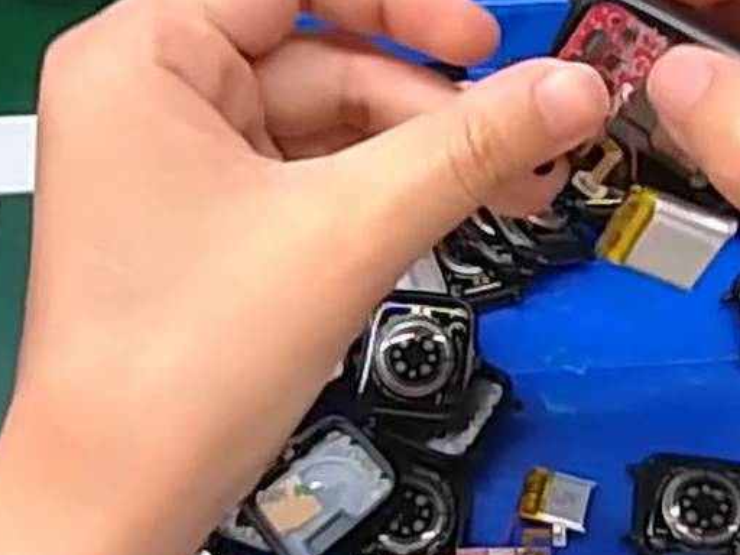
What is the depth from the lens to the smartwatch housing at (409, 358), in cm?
34.1
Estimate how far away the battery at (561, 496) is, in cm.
33.5
